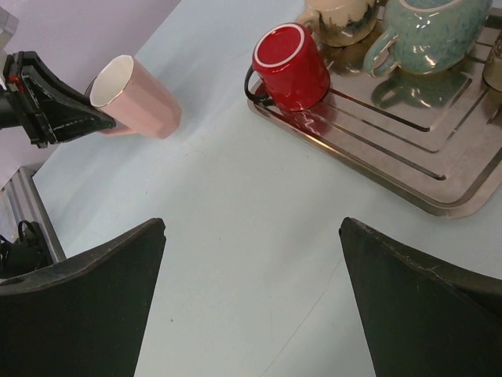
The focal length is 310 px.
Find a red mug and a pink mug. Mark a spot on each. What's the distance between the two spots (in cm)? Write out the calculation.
Red mug: at (292, 67), depth ≈ 38.0 cm
Pink mug: at (137, 97), depth ≈ 40.8 cm
Gap in the image plane ≈ 20.5 cm
Depth gap = 40.8 - 38.0 = 2.8 cm
Distance = √(gap in the image plane² + depth gap²) = √(20.5² + 2.8²) = 20.7 cm
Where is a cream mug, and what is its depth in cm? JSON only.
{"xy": [338, 20], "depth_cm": 40.3}
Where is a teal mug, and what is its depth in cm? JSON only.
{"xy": [427, 35], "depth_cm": 32.2}
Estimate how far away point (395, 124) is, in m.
0.375
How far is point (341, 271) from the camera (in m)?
0.341
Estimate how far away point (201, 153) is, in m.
0.504
